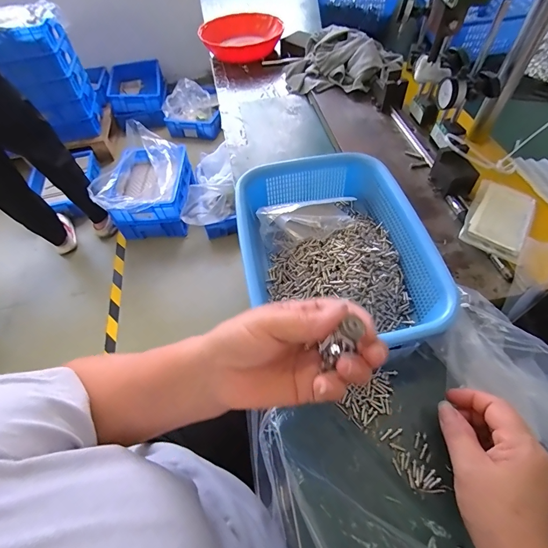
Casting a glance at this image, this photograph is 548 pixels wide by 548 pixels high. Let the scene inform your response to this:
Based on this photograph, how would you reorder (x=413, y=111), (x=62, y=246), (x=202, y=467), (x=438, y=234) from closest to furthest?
(x=202, y=467), (x=438, y=234), (x=413, y=111), (x=62, y=246)

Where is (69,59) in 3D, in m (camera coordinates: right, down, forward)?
(-1.059, -1.109, 1.743)

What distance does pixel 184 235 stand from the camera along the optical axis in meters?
1.572

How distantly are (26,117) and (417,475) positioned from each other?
1564mm

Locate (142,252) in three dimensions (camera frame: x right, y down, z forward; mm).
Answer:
(-615, -100, 1556)

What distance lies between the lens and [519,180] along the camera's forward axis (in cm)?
50.4

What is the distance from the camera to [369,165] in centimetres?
45.9

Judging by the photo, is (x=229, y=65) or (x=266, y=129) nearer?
(x=266, y=129)

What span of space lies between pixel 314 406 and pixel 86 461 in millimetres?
206

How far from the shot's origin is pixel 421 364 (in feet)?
1.163

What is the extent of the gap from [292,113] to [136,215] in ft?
3.252

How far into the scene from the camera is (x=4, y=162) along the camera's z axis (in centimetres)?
132.4

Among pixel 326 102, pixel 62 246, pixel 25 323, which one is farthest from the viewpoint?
pixel 62 246

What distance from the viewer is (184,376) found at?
0.845 feet

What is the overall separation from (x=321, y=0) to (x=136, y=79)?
189.8 centimetres

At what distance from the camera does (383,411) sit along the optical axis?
33.6cm

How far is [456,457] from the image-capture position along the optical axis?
0.263m

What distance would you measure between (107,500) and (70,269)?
5.191 ft

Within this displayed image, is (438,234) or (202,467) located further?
(438,234)

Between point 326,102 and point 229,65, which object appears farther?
point 229,65

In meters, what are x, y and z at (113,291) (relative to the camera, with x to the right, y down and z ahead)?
(-0.686, 0.078, 1.417)

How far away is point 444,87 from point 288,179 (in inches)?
9.64

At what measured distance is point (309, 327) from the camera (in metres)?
0.227
